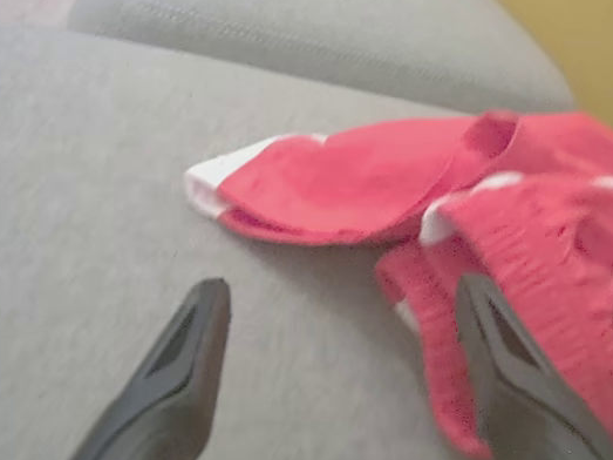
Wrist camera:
- From where this photo was taken, how far away is the spot at (495, 51)?
- 633 millimetres
- What's the depth to the spot at (576, 412)?
- 72 millimetres
- What's the distance to the spot at (484, 178) from the camera position?
- 180 millimetres
